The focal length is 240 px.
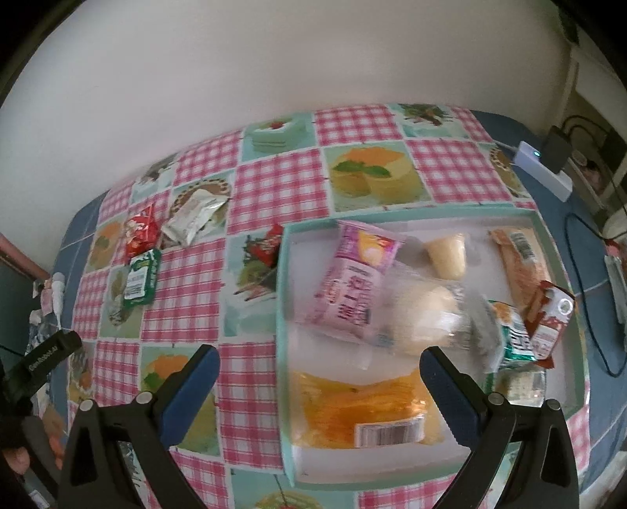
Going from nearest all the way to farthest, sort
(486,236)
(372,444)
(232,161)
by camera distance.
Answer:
(372,444)
(486,236)
(232,161)

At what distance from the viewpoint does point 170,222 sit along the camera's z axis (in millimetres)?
273

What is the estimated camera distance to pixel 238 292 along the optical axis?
23.5 centimetres

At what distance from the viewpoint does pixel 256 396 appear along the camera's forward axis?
0.622 ft

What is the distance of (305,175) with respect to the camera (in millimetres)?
286

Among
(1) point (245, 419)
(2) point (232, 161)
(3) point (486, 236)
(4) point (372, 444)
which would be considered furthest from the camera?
(2) point (232, 161)

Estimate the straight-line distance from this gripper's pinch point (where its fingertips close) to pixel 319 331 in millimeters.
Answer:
55

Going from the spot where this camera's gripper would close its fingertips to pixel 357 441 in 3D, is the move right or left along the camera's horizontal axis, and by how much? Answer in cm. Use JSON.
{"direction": "right", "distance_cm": 2.5}

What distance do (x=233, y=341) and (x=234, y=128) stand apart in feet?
1.237

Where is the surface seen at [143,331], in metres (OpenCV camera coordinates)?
(-0.215, 0.069, 0.235)

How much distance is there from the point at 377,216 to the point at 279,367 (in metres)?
0.155

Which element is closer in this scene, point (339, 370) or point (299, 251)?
point (339, 370)

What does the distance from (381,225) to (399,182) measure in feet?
0.270

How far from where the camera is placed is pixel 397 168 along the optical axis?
269mm

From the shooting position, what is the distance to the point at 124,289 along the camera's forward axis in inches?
10.58

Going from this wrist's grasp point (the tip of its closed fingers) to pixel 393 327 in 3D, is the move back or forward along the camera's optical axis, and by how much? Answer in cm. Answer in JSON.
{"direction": "forward", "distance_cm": 3.3}

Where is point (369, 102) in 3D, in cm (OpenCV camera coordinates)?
(8.9, -29.9, 33.2)

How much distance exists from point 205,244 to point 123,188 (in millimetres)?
321

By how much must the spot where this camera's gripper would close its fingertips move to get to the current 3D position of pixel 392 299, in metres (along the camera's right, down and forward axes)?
(0.054, -0.019, 0.041)

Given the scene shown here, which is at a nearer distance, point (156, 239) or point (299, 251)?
point (299, 251)

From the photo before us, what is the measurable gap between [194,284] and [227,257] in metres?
0.050

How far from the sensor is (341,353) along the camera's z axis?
0.633 feet

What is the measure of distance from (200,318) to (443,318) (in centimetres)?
22.5

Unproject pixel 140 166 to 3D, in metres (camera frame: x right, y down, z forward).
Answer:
(-0.405, -0.250, 0.399)

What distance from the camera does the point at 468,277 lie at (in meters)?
0.200

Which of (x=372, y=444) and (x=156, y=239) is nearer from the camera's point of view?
(x=372, y=444)

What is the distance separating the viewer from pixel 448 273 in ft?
0.613
